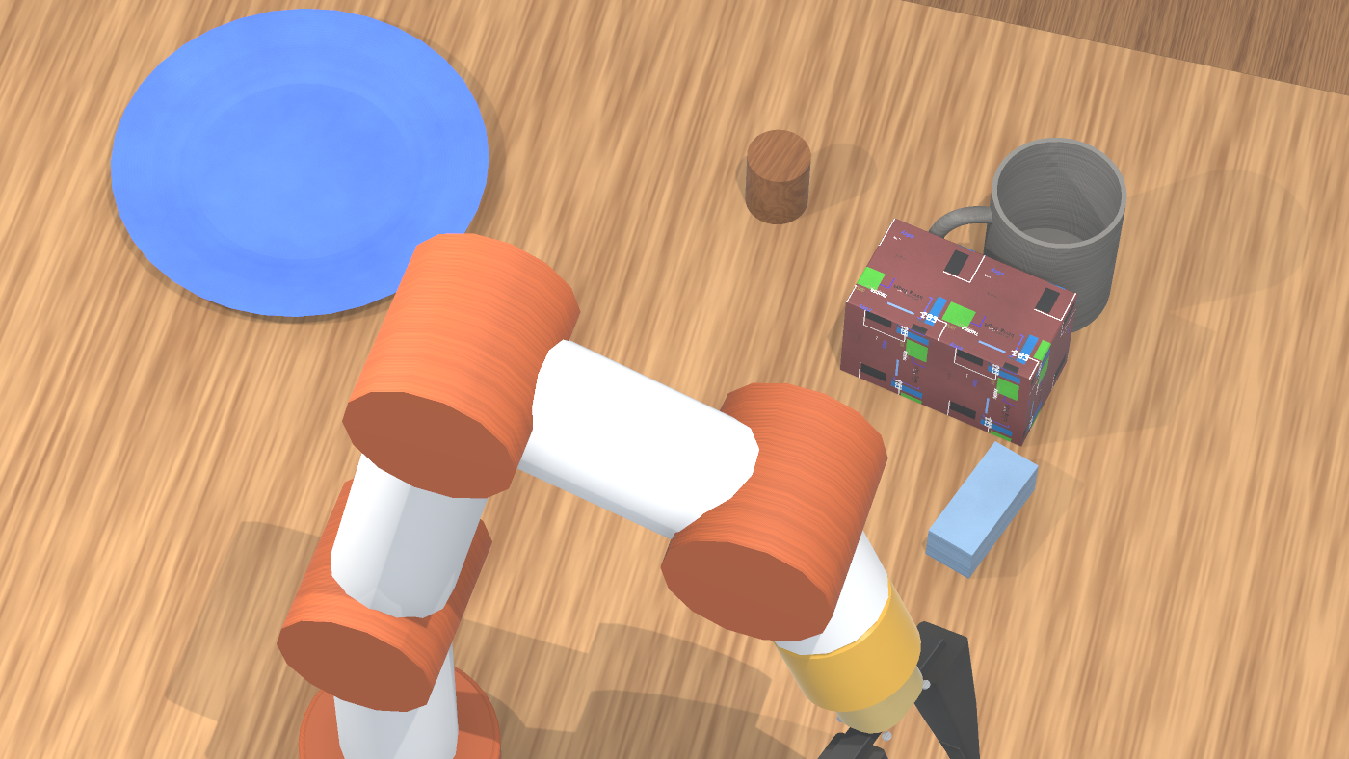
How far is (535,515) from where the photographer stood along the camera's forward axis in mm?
2400

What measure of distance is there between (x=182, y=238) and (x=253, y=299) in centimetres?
6.4

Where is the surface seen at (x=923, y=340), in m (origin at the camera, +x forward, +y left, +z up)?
(2.387, -0.143, 0.022)

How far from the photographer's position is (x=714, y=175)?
2529 mm

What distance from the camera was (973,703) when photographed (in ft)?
6.947

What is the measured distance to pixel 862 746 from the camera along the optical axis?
2.067 metres

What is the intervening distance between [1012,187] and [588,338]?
0.265 meters

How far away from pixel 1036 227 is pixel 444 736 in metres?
0.515

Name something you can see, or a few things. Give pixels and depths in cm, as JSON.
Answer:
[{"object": "block", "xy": [981, 510], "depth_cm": 237.4}, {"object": "plate", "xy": [297, 161], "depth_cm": 252.6}]

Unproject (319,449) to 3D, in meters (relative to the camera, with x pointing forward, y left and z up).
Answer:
(2.422, 0.206, -0.041)

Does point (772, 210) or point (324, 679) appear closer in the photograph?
point (324, 679)

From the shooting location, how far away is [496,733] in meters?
2.287

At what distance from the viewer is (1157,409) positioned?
244.3 centimetres

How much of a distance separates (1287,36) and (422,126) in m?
1.363

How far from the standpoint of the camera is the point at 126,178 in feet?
8.219

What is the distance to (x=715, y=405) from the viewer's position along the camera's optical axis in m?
2.442

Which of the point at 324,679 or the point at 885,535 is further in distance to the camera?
the point at 885,535

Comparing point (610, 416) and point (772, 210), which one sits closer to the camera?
point (610, 416)
